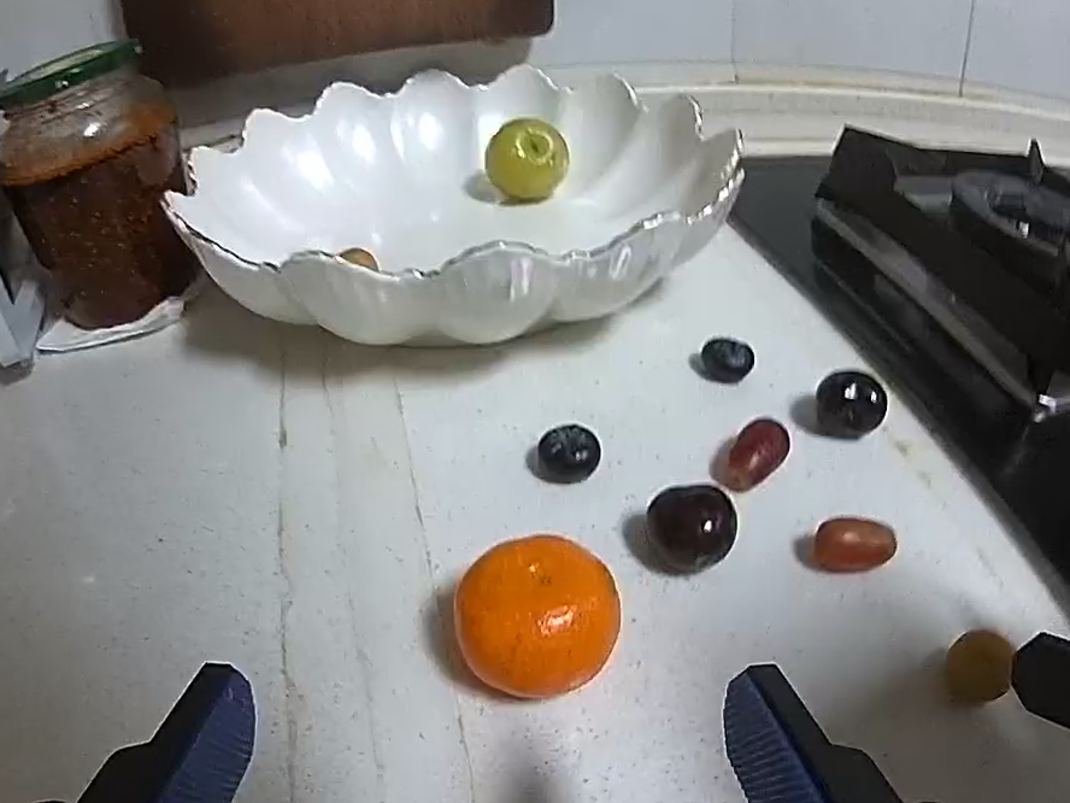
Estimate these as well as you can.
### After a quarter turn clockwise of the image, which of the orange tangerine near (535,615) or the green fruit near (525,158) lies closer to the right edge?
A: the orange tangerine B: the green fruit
B

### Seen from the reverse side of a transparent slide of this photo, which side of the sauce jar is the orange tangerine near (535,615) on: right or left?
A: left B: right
A

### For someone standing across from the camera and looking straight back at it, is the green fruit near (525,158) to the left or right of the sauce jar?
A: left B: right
A

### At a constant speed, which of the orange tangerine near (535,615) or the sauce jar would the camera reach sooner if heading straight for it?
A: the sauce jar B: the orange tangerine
B

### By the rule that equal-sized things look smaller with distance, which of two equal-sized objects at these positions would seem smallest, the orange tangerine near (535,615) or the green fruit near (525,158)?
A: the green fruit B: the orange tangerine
A

